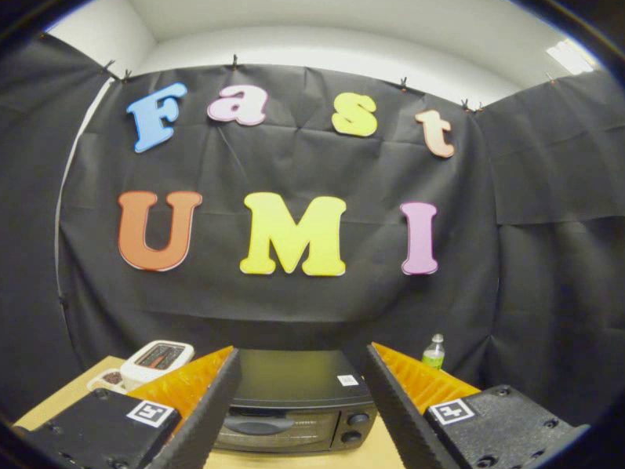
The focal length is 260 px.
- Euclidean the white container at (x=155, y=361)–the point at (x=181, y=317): 29.3 cm
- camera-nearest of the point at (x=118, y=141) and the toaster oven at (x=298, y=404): The toaster oven at (x=298, y=404)
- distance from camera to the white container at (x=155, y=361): 40.0 cm
